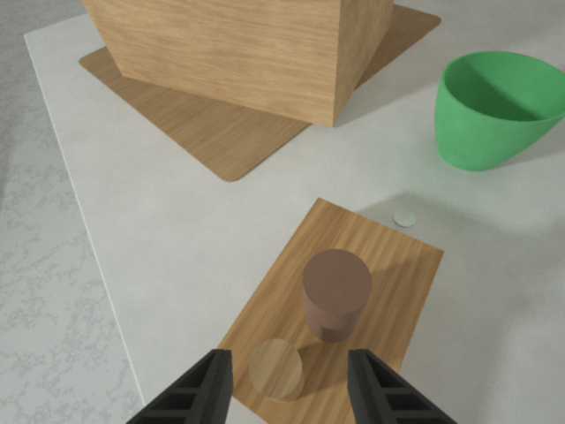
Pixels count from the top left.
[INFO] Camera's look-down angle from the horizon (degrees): 56
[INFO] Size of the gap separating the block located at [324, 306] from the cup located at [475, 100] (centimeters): 11
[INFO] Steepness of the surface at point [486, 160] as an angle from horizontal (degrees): 71
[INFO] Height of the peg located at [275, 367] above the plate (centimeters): 4
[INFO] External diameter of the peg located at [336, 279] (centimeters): 3
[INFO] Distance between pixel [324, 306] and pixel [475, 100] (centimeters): 29
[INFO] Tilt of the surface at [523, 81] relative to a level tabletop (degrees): 81
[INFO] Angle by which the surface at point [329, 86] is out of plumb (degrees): 0
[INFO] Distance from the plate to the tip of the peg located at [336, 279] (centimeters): 6
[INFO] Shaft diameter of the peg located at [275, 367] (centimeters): 2
